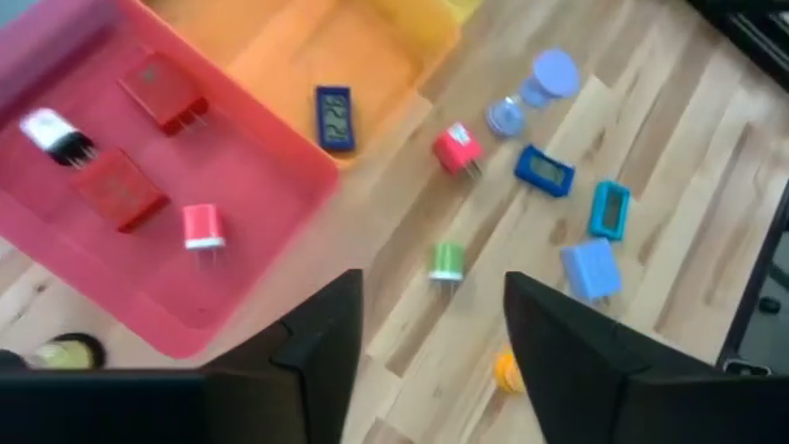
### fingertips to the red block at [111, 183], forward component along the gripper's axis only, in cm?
21.2 centimeters

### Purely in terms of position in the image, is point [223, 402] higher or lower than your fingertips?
Lower

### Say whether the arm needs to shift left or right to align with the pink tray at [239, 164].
Left

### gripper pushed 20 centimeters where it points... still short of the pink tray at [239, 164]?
Yes

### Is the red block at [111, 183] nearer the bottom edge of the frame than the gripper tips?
No

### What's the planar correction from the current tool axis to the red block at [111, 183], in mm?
Left by 240 millimeters; down by 21 millimeters

